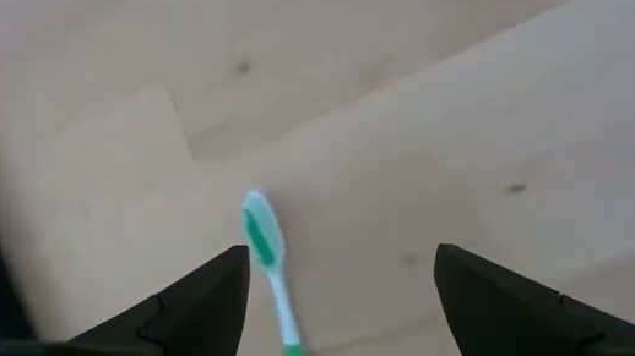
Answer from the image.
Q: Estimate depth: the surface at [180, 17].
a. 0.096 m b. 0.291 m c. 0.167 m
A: c.
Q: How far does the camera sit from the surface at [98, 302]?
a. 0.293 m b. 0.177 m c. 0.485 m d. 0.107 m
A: b.
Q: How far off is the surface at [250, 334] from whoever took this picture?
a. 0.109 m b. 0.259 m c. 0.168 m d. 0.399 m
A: c.
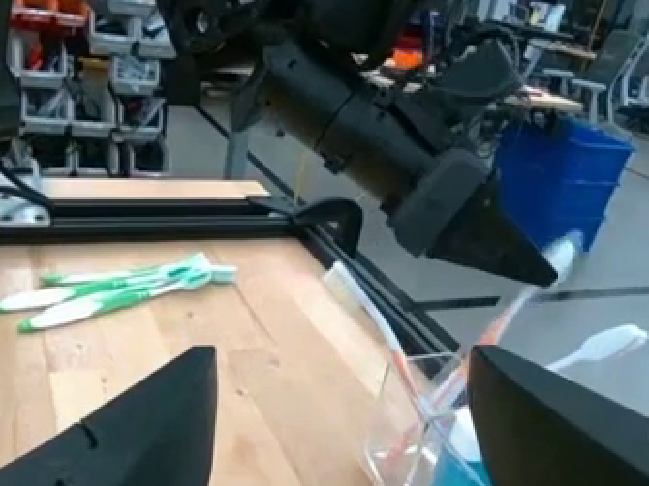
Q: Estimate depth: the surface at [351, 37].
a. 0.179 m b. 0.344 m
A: b.
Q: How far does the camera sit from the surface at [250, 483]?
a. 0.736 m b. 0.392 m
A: b.
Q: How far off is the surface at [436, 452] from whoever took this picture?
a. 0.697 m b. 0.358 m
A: b.
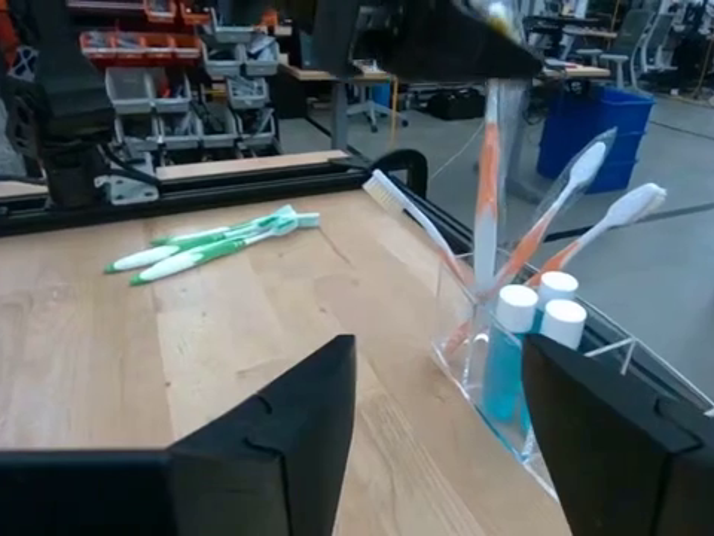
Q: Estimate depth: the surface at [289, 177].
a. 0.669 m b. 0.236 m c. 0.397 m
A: a.
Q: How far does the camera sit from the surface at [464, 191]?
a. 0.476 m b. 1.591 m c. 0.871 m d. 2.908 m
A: d.
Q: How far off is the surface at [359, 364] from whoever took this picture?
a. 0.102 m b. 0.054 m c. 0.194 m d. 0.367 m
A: d.
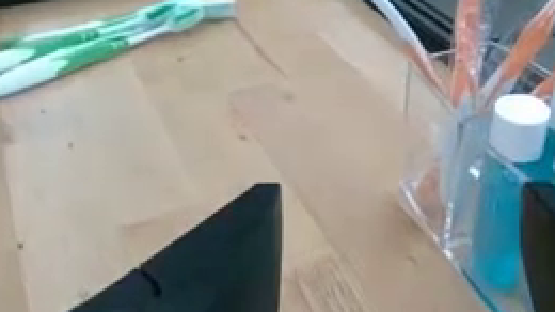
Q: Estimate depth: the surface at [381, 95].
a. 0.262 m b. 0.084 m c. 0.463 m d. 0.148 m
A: c.
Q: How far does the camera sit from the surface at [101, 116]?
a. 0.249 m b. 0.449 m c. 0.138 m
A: b.
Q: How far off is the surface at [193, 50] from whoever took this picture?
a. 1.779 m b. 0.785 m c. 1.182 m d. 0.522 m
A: d.
